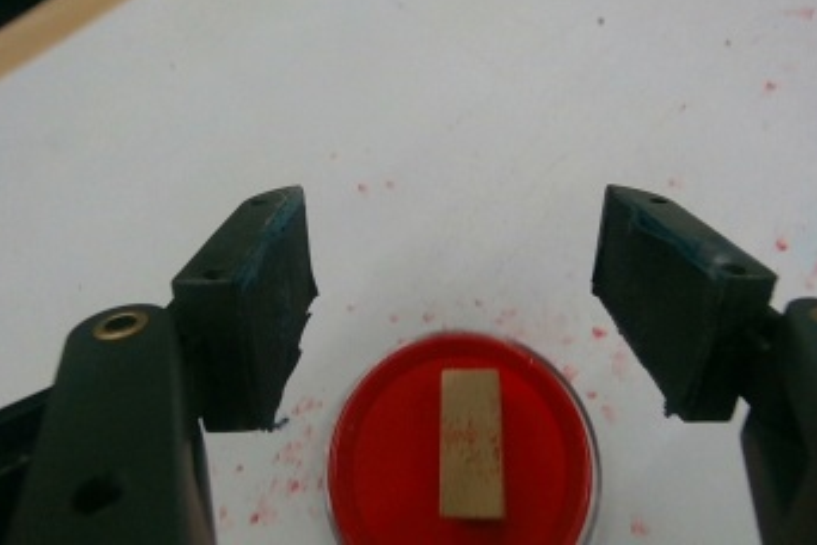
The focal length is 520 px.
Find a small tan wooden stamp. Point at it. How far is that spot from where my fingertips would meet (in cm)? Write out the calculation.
Where the fingertips would meet: at (450, 236), depth ≈ 10.8 cm
Small tan wooden stamp: at (471, 441), depth ≈ 13.8 cm
Ahead = object depth - fingertip depth = 13.8 - 10.8 = 3.0 cm
Right of the fingertips ≈ 0.7 cm
Down from the fingertips ≈ 5.3 cm
Straight-line distance = √(ahead² + right² + down²) = √(3.0² + 0.7² + 5.3²) = 6.1 cm
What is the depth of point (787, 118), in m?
0.195
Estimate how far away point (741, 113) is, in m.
0.199
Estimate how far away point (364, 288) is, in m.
0.193
